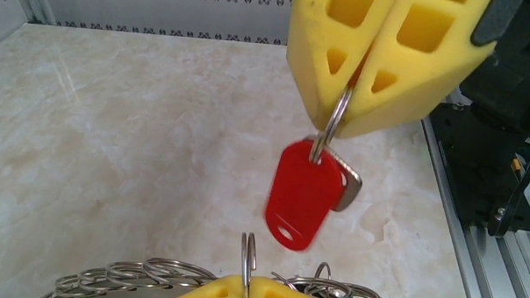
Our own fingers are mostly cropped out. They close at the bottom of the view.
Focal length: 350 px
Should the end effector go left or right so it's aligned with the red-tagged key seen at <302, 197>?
right
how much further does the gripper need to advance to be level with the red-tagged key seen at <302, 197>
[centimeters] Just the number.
2
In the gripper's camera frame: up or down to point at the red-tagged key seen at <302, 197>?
up
